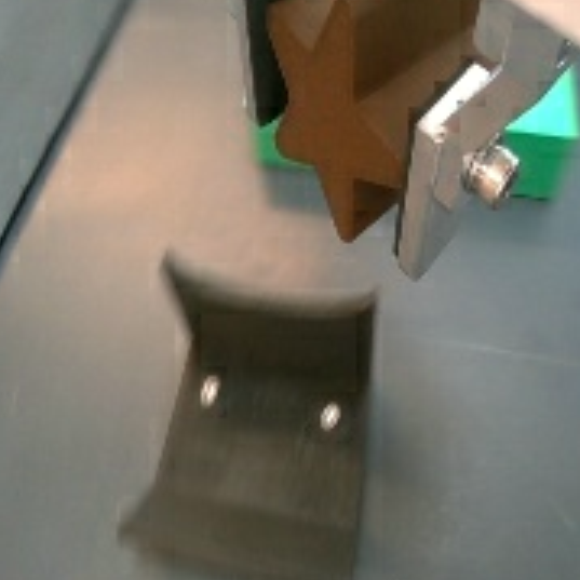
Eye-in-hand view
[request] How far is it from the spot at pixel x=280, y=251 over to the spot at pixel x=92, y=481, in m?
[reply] 0.165m.
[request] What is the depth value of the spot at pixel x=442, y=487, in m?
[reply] 0.291m.
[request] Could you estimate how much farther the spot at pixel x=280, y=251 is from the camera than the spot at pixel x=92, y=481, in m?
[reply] 0.056m.
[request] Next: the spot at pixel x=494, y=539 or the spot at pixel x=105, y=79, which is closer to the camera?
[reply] The spot at pixel x=494, y=539.
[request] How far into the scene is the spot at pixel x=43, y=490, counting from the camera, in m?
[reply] 0.314m.
